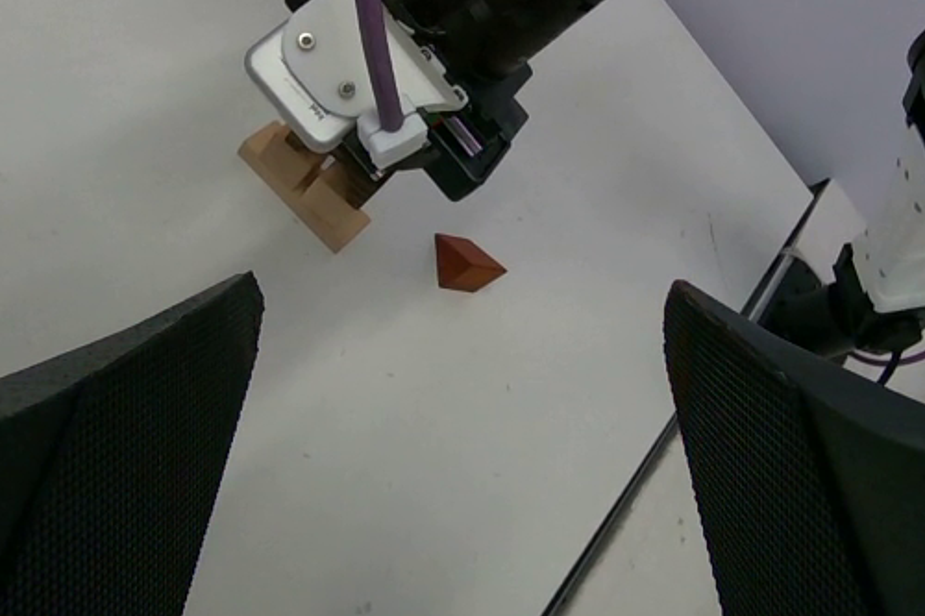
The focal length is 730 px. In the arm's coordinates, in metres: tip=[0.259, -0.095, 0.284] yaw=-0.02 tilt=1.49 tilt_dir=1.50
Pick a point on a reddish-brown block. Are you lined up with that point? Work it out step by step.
Reddish-brown block: pixel (465, 265)
Where the gripper would land, going straight down: (165, 512)
Error right in the picture ≈ 0.145 m
Error up in the picture ≈ 0.167 m
Picture right, in the arm's axes = (cos(yaw), sin(yaw)) = (cos(-0.02), sin(-0.02)) = (1.000, -0.020)
Picture up, in the arm's axes = (-sin(yaw), cos(yaw)) = (0.020, 1.000)
Move = error right × picture right + error up × picture up = 0.145 × (1.000, -0.020) + 0.167 × (0.020, 1.000) = (0.148, 0.164) m
Goal = tip + move = (0.259, -0.095) + (0.148, 0.164) = (0.407, 0.069) m
Distance to move = √(0.148² + 0.164²) = 0.221 m
Lined up (within 0.02 m)? 0.221 ≥ 0.02, so no
